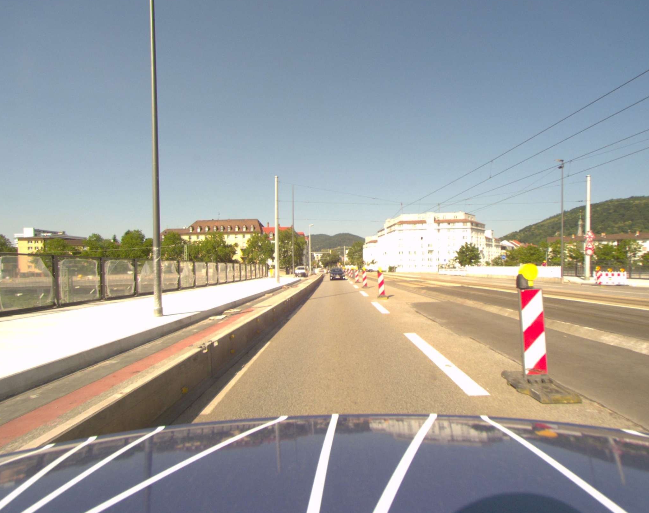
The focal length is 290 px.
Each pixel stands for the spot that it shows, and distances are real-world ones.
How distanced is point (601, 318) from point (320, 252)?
6465 cm

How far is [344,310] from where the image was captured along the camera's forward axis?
10.9m

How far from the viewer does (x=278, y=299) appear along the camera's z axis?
15.6 metres

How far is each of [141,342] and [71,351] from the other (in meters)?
1.23

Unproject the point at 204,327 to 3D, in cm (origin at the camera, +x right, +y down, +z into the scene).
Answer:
(-368, 220, 901)

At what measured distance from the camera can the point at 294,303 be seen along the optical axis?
11.4 meters

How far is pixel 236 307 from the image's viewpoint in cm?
1298

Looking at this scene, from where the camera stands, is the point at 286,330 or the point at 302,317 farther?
the point at 302,317

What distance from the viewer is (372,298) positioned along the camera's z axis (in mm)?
14499

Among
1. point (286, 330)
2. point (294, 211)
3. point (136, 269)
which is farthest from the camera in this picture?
point (294, 211)

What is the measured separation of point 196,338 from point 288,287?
54.6 ft

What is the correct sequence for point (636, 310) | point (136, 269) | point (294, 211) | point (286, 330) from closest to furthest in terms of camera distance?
1. point (286, 330)
2. point (636, 310)
3. point (136, 269)
4. point (294, 211)

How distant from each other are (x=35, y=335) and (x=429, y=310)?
10.9 meters

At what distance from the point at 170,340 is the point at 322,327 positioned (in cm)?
393

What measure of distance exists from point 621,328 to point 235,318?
10862mm

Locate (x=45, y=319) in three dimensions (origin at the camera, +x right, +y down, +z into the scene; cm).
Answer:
(-823, 189, 884)

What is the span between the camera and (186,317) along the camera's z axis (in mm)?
9407

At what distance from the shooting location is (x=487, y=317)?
8440 millimetres

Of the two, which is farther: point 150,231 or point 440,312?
point 440,312

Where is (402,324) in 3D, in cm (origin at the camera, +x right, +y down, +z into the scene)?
(221, 192, 803)

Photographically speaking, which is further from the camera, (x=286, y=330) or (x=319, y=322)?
(x=319, y=322)

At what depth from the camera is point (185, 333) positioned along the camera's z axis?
8369 mm

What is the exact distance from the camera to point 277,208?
87.3 feet
